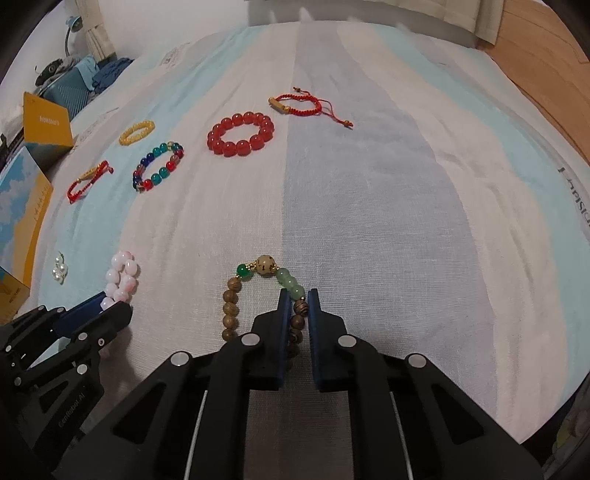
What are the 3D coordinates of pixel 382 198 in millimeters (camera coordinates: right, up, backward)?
(62, 32, -163)

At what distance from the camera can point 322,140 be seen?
19.9 cm

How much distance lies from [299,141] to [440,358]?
0.681 feet

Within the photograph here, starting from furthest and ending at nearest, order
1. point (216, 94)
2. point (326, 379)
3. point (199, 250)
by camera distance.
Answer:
point (216, 94)
point (199, 250)
point (326, 379)

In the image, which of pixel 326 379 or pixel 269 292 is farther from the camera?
pixel 269 292

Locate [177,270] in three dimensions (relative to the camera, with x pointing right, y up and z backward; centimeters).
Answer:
(-8.5, -2.1, -13.8)

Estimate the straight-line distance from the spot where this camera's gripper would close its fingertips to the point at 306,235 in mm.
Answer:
45

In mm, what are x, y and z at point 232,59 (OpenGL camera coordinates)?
(-181, 478, -439)

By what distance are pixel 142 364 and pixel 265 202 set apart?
14.6cm

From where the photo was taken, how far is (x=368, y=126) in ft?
0.700

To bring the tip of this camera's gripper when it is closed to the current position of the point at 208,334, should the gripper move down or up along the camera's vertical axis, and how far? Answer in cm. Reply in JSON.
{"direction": "down", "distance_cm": 1.9}

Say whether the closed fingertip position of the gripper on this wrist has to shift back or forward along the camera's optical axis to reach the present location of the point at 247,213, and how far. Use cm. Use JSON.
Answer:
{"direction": "forward", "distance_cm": 3.0}

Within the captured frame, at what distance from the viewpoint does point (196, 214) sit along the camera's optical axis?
16.1cm

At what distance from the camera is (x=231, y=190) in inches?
6.74

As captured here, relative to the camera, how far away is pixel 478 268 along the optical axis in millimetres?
131

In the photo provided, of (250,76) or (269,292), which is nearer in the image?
(269,292)

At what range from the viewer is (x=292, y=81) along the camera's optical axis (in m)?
0.299

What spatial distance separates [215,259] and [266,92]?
0.261m

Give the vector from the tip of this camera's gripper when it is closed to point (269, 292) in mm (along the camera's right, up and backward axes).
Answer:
(-20, 6, -1)

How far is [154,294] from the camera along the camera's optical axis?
129 mm

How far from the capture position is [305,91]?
0.271 meters

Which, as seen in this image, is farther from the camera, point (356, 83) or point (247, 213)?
point (356, 83)

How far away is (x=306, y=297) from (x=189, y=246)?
8.9cm

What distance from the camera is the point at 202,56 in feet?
1.709

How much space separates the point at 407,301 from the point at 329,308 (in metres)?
0.048

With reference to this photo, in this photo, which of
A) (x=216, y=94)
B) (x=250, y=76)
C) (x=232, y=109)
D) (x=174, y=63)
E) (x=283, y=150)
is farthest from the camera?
(x=174, y=63)

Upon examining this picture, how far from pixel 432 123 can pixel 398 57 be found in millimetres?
450
